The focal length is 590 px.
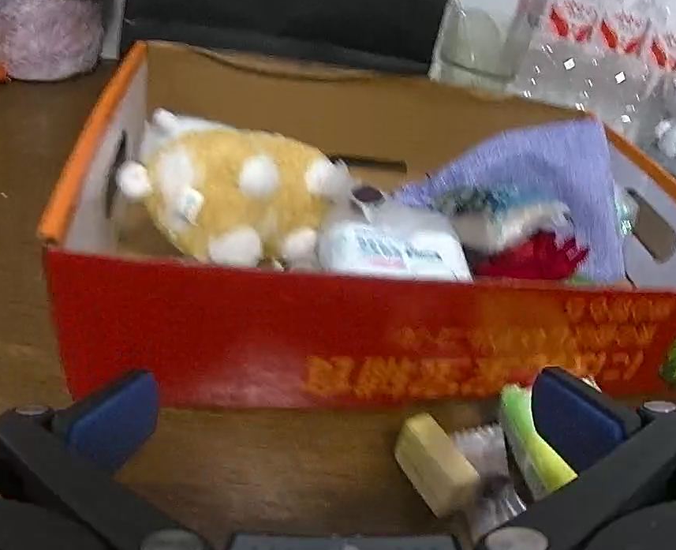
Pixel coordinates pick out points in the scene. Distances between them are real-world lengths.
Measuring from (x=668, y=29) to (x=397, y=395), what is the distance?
0.521m

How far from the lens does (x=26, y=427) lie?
85mm

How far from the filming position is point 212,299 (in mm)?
178

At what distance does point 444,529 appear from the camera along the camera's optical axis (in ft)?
0.626

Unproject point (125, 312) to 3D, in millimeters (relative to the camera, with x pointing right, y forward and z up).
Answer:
(-67, 178, -13)

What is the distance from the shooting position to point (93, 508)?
0.067m

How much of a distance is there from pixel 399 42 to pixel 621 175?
0.664 ft

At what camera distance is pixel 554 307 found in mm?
208

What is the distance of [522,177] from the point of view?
1.044ft

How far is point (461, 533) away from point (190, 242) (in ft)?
0.490

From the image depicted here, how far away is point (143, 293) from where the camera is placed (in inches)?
6.80

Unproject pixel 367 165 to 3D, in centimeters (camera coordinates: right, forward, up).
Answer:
(2.1, 40.8, 7.7)

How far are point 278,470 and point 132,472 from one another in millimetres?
51

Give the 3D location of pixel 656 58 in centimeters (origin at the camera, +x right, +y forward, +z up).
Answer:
(33.5, 52.3, 22.1)

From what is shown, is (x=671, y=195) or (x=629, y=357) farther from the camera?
(x=671, y=195)

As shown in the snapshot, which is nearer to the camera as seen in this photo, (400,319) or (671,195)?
(400,319)

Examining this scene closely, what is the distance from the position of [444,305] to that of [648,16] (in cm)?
50.3

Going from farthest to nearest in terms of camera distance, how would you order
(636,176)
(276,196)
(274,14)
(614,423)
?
(274,14), (636,176), (276,196), (614,423)

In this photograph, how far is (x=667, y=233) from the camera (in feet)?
1.078

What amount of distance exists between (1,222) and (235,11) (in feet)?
0.817

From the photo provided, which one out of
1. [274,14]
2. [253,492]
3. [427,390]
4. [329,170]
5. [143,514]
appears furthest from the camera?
[274,14]

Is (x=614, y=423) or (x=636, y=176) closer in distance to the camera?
(x=614, y=423)

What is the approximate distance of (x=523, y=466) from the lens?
0.208 m
